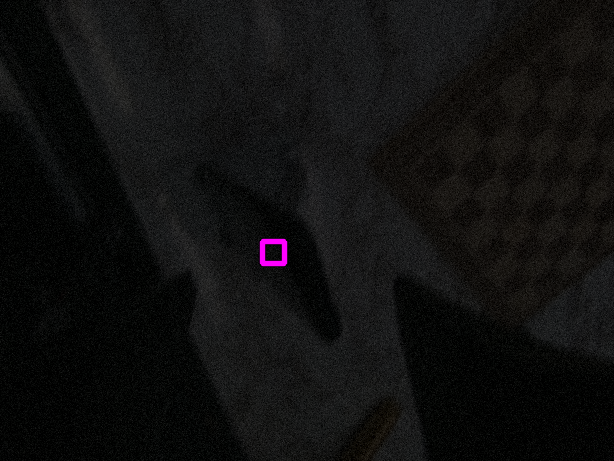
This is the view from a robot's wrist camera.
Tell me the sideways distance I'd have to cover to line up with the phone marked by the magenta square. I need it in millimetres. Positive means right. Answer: -11
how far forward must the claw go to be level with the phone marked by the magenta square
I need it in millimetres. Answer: 28
